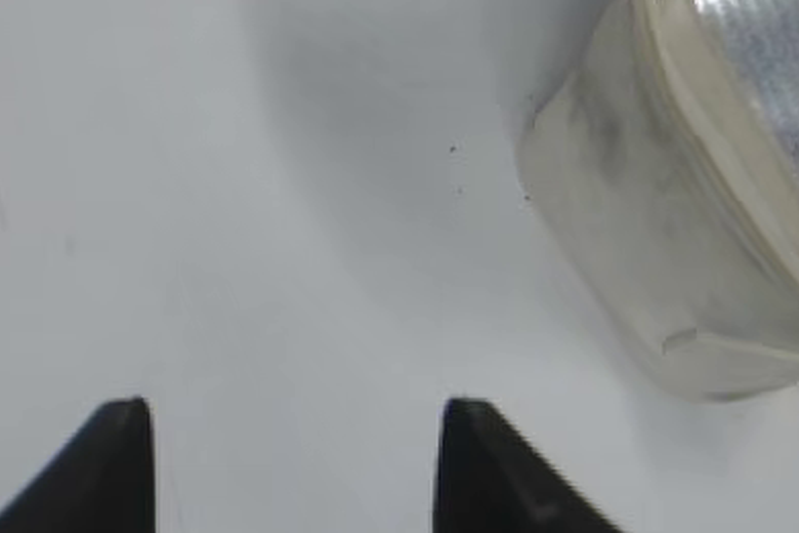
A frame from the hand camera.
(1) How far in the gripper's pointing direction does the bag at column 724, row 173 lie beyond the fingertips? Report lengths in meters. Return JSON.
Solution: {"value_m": 0.163}
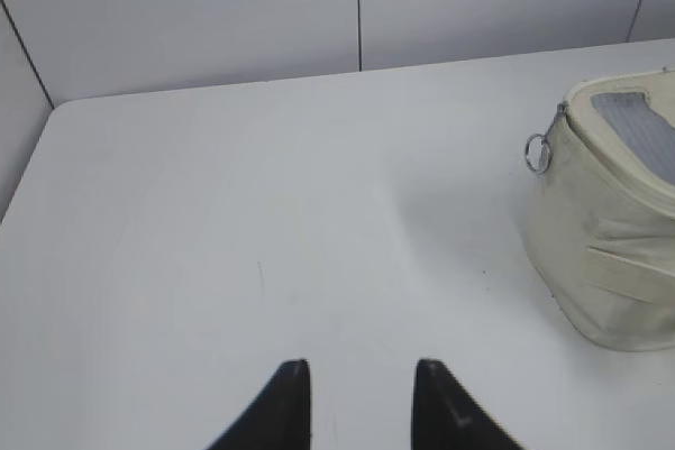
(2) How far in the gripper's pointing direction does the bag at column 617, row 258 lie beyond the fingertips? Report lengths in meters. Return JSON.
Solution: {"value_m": 0.218}
